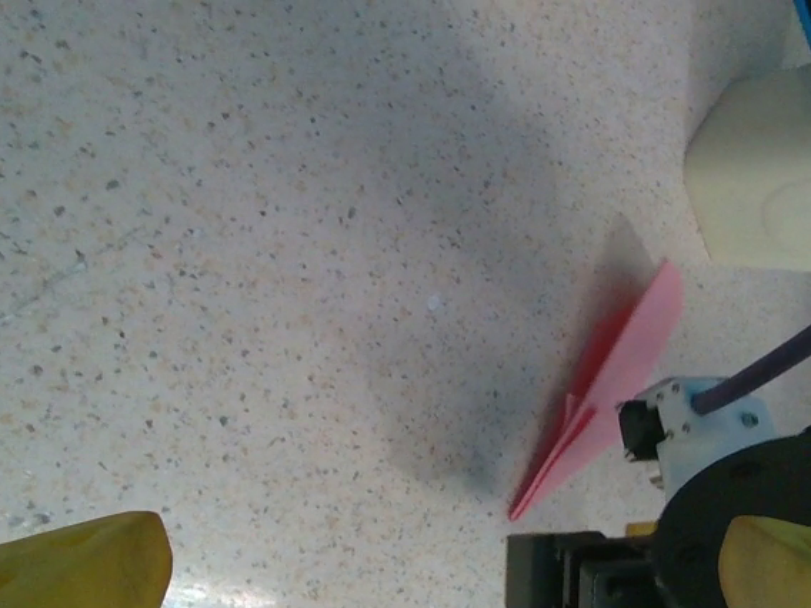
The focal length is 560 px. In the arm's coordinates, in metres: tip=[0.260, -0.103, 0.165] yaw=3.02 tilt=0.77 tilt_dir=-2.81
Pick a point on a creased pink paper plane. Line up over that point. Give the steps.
Creased pink paper plane: at (623, 353)
Spot straight below the gripper: (175, 380)
Error right in the image ≈ 0.293 m
Error up in the image ≈ -0.022 m, ignoring height (the point only appears above the landing spot because of the viewpoint)
Image right, in the arm's axes = (cos(yaw), sin(yaw)) = (cos(3.02), sin(3.02)) = (-0.993, 0.121)
Image up, in the arm's axes = (-sin(yaw), cos(yaw)) = (-0.121, -0.993)
Move = error right × image right + error up × image up = 0.293 × (-0.993, 0.121) + (-0.022) × (-0.121, -0.993) = (-0.288, 0.057) m
Goal = tip + move = (0.260, -0.103) + (-0.288, 0.057) = (-0.028, -0.046) m
Length of the move = √((-0.288)² + 0.057²) = 0.294 m
Lined up to begin with (within 0.02 m)? 0.294 ≥ 0.02, so no
